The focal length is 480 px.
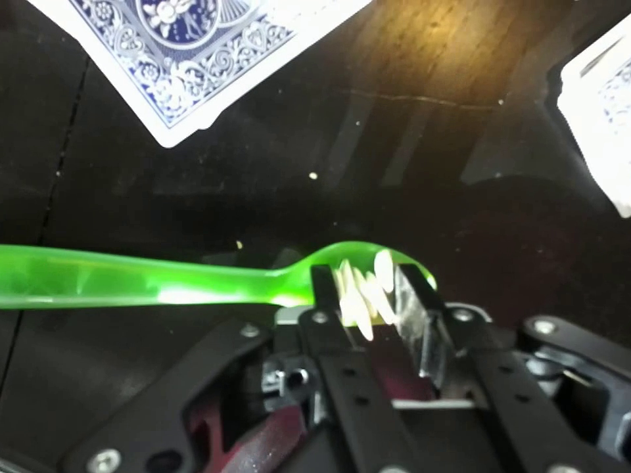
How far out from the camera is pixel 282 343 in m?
0.123

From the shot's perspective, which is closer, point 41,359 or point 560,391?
point 560,391

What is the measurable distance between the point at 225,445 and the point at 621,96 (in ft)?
0.579

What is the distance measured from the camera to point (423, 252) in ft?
0.613

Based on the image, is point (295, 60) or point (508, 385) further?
point (295, 60)

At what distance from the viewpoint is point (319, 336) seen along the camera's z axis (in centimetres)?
11.7

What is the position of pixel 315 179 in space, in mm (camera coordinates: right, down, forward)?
(0, -20, 169)

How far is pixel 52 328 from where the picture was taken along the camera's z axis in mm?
164

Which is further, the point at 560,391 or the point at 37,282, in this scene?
the point at 37,282

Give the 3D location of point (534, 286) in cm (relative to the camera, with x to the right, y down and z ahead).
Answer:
(8.8, 2.0, 20.2)

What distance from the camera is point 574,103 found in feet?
0.585

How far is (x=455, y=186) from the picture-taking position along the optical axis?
0.181 meters

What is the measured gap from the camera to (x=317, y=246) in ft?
0.579

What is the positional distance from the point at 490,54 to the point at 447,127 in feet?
0.090

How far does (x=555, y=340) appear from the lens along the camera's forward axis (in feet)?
0.393

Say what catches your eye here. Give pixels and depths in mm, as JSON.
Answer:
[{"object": "spoon", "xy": [119, 279], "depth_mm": 155}, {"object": "table", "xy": [185, 191], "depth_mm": 160}]

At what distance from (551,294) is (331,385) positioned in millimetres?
147

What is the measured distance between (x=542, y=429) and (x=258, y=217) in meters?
0.111
